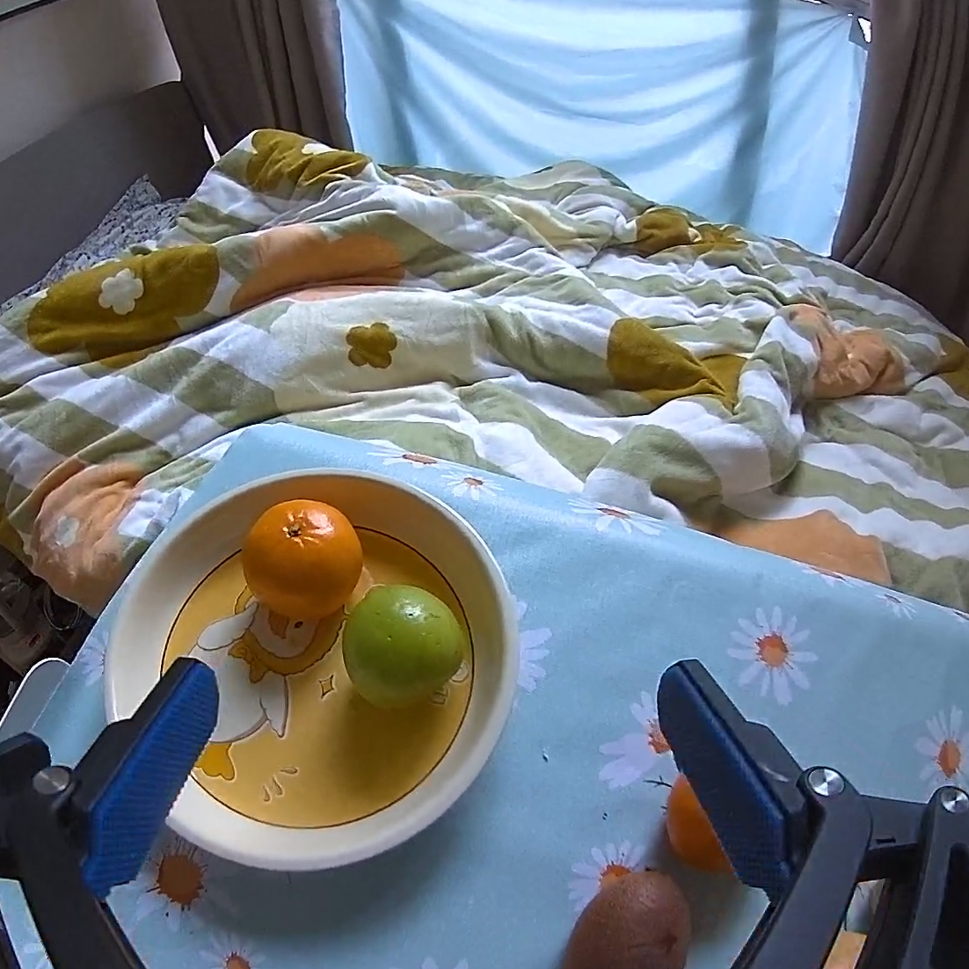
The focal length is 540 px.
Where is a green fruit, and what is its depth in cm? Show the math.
Position in the image: (404, 645)
Opposite edges: (342, 645), (469, 645)
Size in the image = 469 - 342 = 127 px
Physical size ≈ 5.1 cm
Distance = focal length × physical size / size in the image = 540 × 5.1 / 127 = 21.7 cm
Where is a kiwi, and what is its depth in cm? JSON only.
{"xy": [628, 942], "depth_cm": 14.2}
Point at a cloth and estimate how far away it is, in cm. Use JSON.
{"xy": [828, 672], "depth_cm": 22.3}
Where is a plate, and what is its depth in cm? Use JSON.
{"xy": [494, 689], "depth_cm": 21.1}
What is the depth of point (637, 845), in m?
0.192
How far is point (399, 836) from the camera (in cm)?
17.6
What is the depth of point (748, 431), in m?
0.465
